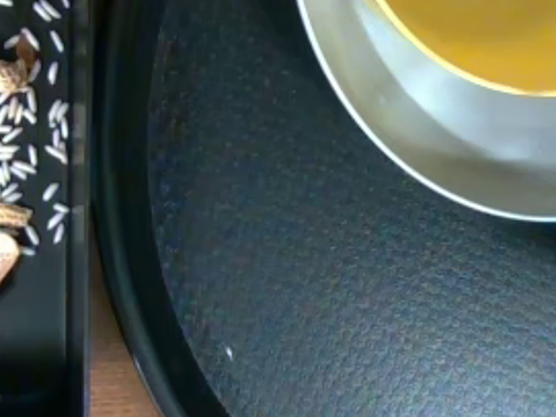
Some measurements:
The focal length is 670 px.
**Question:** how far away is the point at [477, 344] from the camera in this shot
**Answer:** 24.8 cm

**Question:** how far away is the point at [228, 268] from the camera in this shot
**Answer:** 22.4 cm

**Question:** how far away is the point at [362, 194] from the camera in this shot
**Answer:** 22.9 cm

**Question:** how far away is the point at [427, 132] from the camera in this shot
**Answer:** 22.6 cm

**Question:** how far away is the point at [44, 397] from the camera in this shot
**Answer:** 21.6 cm

